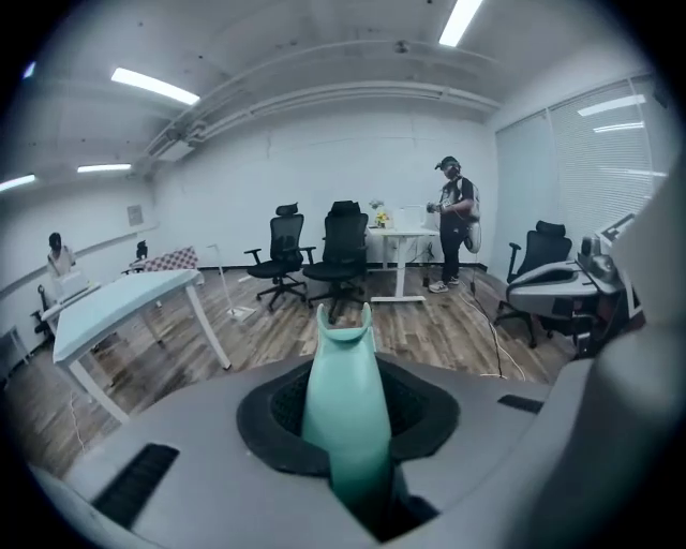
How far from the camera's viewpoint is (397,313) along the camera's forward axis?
151.9cm

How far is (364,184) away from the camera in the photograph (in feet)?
7.729

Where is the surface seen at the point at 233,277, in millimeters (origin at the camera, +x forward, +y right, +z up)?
(2762, -2116, -56)

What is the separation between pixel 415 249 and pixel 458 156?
5.708 feet

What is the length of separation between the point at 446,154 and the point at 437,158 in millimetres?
168

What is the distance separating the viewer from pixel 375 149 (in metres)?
2.129

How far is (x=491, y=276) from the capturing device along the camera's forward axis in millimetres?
2174

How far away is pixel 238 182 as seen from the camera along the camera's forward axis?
2.550m

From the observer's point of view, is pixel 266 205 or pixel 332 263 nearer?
pixel 332 263

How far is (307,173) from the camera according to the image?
2.395 meters

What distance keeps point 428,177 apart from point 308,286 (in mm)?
2496

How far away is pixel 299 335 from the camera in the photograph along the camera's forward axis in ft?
4.294

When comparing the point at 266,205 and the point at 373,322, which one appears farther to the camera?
the point at 266,205

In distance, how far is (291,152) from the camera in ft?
7.520

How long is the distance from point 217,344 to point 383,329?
1.266 metres

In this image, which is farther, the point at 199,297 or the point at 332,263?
the point at 199,297

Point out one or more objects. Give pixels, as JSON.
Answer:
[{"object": "dustpan handle", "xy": [343, 413]}]

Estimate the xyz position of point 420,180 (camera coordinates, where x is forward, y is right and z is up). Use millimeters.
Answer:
(2197, 1211, 1472)
